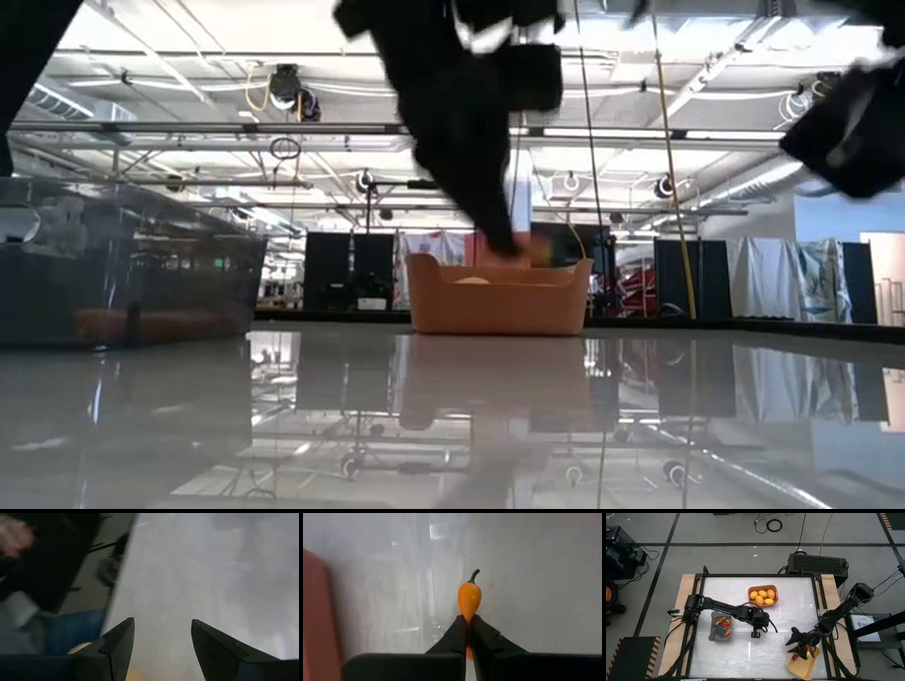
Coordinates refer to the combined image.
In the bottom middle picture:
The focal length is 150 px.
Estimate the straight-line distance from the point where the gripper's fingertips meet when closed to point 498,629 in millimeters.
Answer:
60

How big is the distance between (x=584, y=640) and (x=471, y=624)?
134 millimetres

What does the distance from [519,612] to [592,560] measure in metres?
0.09

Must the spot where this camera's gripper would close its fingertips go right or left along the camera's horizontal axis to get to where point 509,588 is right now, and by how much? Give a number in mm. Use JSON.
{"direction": "right", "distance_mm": 48}

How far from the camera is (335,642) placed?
167 mm

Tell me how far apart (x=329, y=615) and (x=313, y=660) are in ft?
0.16

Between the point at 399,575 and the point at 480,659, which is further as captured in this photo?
the point at 399,575

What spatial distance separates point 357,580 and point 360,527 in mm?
63

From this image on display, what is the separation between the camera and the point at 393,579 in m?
0.17

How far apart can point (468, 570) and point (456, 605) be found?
0.04 m

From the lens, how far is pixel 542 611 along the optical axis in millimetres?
153

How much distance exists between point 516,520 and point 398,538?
13.2 cm

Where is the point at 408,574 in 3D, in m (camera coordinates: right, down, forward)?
(-0.049, -0.026, 0.167)

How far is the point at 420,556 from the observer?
167 mm

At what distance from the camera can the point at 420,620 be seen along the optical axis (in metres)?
0.16

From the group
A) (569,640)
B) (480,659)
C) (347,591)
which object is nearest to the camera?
(480,659)

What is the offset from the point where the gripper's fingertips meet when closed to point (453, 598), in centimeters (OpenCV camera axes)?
(-1.1, -2.0, 5.2)

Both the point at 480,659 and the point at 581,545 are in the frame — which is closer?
the point at 480,659

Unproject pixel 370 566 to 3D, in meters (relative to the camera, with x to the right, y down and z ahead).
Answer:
(-0.095, -0.036, 0.171)

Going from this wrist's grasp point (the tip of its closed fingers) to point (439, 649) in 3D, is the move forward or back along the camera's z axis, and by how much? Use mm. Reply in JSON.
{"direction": "back", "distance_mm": 48}

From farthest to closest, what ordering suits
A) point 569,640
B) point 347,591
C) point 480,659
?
point 347,591
point 569,640
point 480,659

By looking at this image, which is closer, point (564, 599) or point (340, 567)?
point (564, 599)

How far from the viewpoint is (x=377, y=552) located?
171 mm

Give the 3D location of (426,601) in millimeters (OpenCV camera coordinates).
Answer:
(-29, 3, 163)

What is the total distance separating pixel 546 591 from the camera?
0.505 ft

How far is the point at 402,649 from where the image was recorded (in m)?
0.16

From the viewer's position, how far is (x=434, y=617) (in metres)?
0.16
